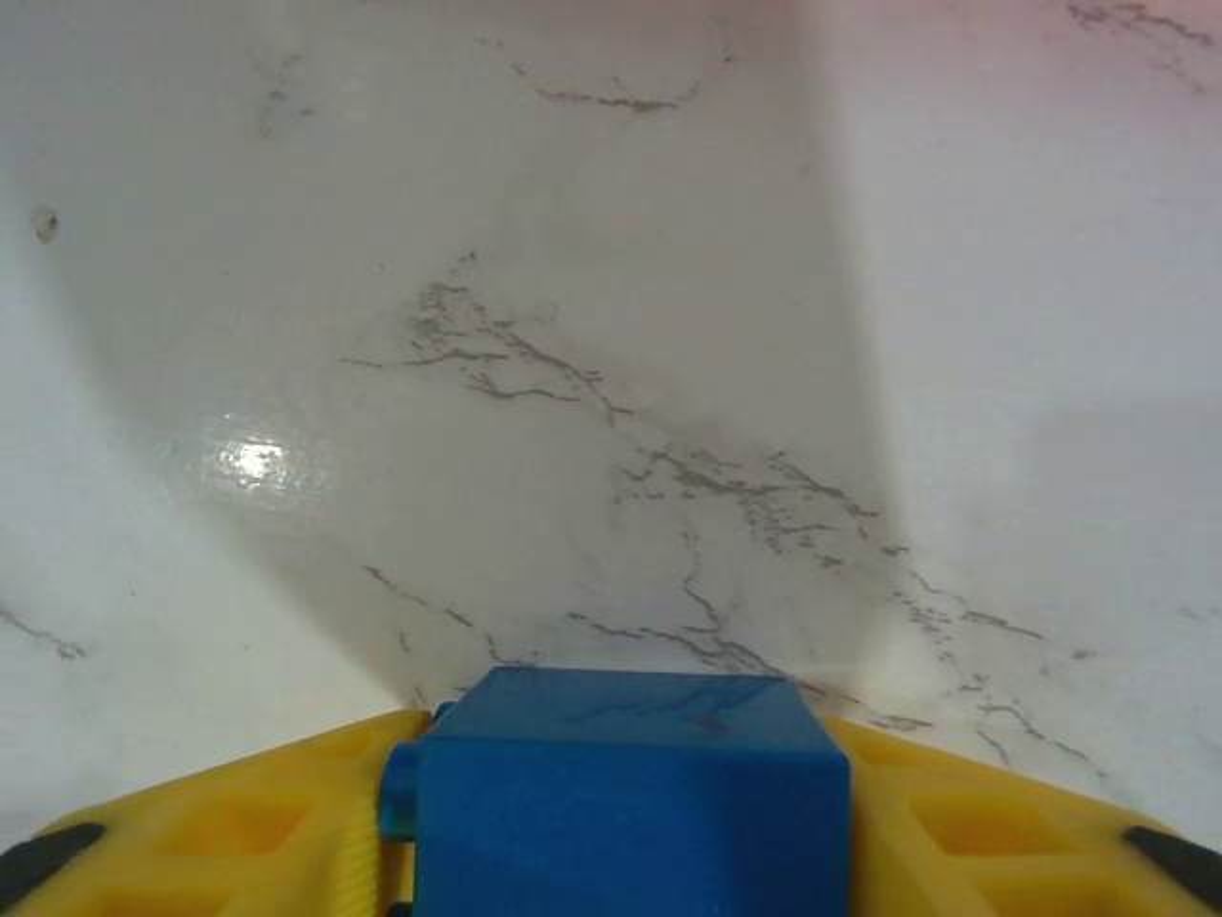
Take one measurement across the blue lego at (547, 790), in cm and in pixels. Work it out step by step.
Actual size ≈ 4.4 cm
Endpoints: (380, 790), (850, 790)
Size in the image = 850 - 380 = 470 px
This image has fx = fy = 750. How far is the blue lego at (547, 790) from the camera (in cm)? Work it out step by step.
Distance from the camera = focal length × actual size / size in the image = 750 × 4.4 / 470 = 7.0 cm
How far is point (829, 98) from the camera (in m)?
0.100
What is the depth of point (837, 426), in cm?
9.8
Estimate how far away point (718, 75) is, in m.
0.102
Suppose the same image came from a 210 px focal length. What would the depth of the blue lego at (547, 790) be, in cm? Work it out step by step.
Distance from the camera = focal length × actual size / size in the image = 210 × 4.4 / 470 = 2.0 cm
